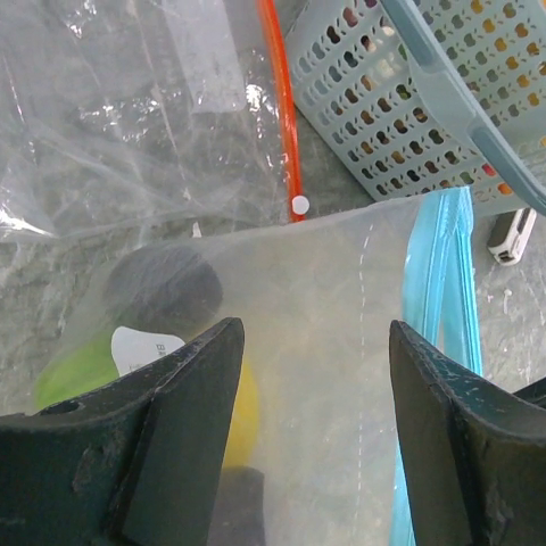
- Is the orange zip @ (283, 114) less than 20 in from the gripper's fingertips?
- yes
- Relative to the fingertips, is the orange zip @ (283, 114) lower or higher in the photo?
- higher
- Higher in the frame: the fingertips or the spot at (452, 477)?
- the fingertips
